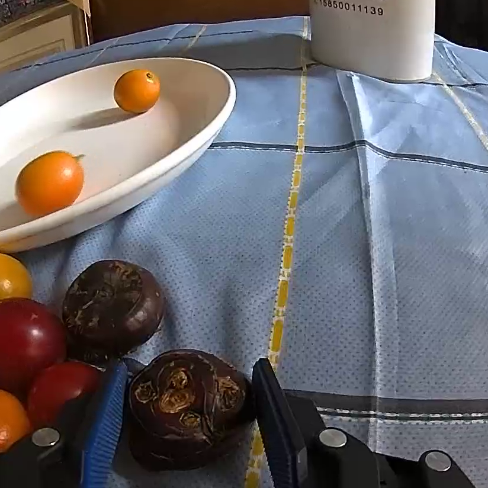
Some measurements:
> I'm about to grab the dark brown fruit at (189, 404). How wide is it? Give it in inches.
About 1.4 inches
> What distance is there between the oval orange fruit at (48, 184) and the dark brown fruit at (189, 404)? Give it in inches.
About 5.5 inches
> Which of the dark brown fruit at (189, 404) and the oval orange fruit at (48, 184) is at the front, depth-wise?
The dark brown fruit
